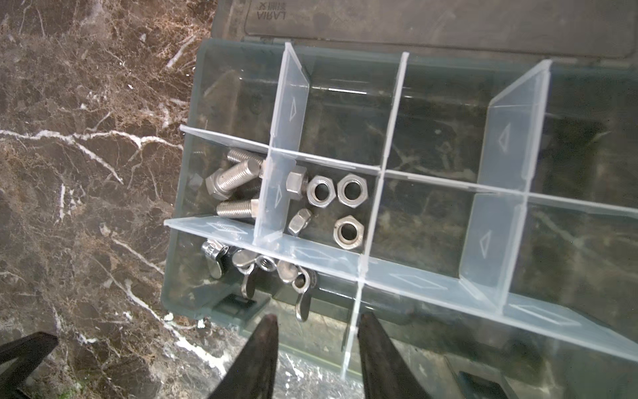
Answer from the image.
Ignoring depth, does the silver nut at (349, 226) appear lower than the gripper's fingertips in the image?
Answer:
No.
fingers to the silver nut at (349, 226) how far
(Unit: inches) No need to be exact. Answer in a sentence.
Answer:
The Euclidean distance from the gripper fingertips to the silver nut at (349, 226) is 4 inches.
